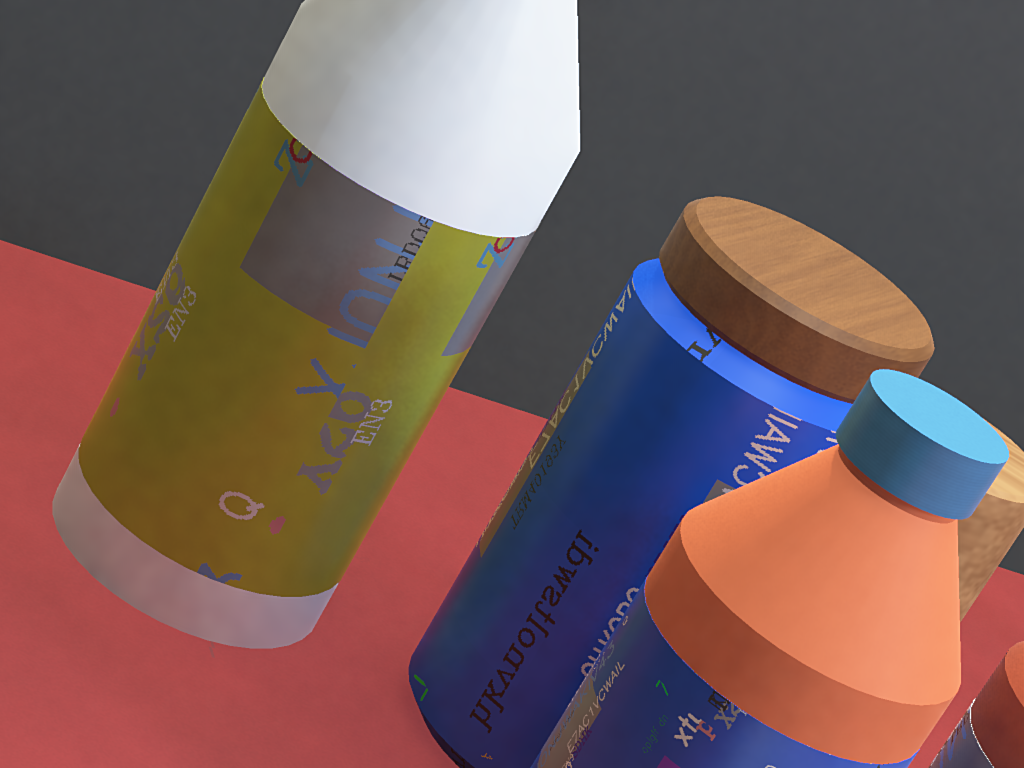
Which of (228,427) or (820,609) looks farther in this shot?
(228,427)

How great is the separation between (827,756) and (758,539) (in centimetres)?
4.2

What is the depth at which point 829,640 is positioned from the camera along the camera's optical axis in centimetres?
51.0

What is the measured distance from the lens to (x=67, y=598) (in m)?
0.607

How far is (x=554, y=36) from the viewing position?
58.2 cm

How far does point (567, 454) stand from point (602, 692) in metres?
0.079

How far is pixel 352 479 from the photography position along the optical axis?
0.611 meters

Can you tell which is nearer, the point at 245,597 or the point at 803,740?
the point at 803,740

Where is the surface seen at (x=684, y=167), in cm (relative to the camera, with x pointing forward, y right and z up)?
(113.1, 7.0, 8.8)

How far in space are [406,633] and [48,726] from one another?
0.418 ft

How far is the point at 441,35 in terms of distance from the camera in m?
0.572

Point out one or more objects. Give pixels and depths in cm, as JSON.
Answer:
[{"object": "bottle", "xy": [800, 606], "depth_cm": 51.1}]

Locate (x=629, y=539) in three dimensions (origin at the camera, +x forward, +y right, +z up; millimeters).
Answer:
(592, 25, -33)

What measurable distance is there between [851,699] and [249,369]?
0.515 ft

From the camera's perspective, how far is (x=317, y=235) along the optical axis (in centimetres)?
58.2

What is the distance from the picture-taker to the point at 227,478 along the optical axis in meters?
0.603

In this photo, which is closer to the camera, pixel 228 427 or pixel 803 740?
pixel 803 740

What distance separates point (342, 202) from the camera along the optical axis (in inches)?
22.77
